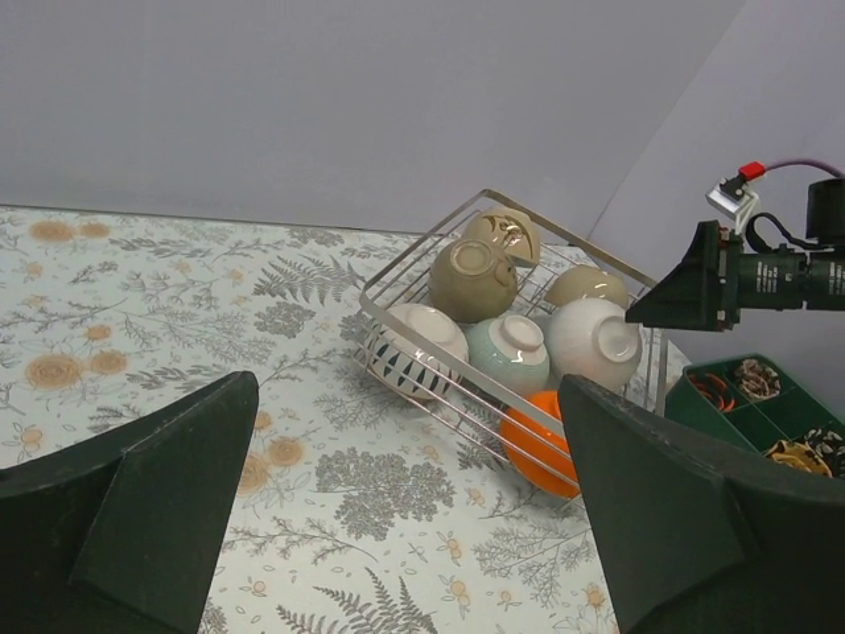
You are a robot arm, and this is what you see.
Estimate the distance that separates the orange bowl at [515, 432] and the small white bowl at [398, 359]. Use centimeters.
13.4 cm or so.

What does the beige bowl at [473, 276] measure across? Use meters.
The beige bowl at [473, 276]: about 0.104 m.

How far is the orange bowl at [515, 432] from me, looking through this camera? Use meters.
I'd say 0.502 m.

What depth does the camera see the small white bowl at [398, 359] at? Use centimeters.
It's roughly 50.5 cm from the lens.

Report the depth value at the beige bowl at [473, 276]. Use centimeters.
I'd estimate 59.3 cm.

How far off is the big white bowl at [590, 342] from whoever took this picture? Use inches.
It's about 22.4 in away.

